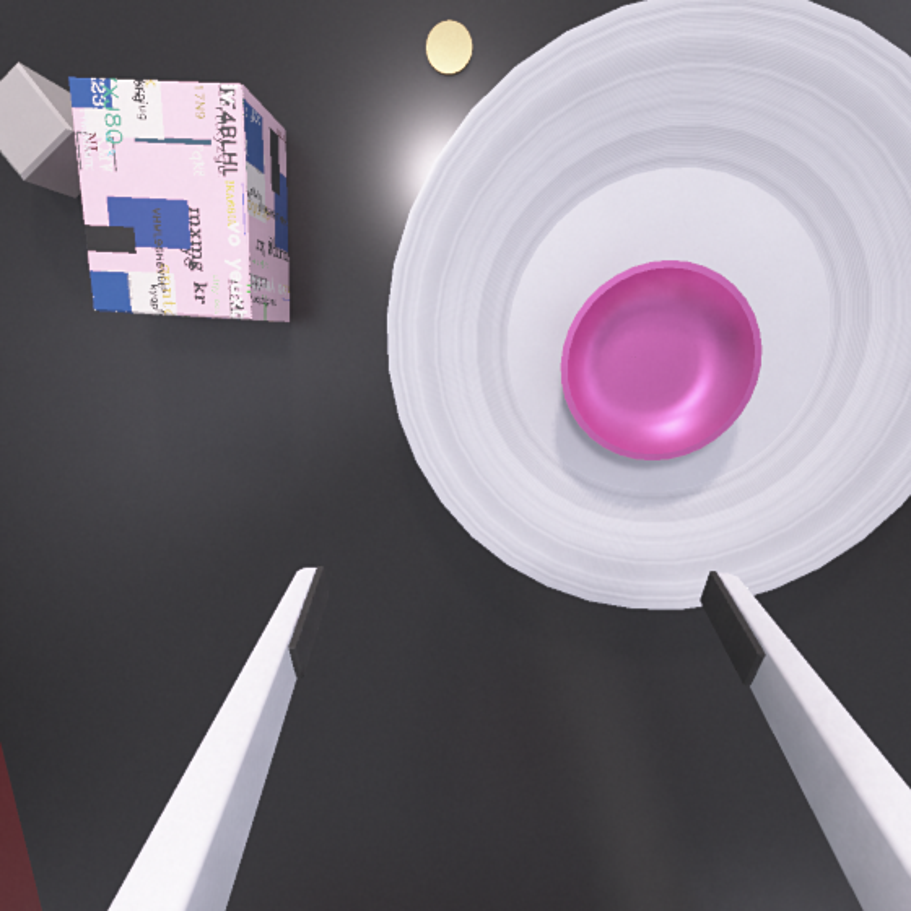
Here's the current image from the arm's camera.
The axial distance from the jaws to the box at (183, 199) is 14 centimeters.
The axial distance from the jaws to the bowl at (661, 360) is 15 centimeters.
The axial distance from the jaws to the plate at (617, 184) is 18 centimeters.
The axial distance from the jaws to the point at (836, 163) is 17 centimeters.
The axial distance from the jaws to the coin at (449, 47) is 20 centimeters.
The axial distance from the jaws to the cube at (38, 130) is 17 centimeters.
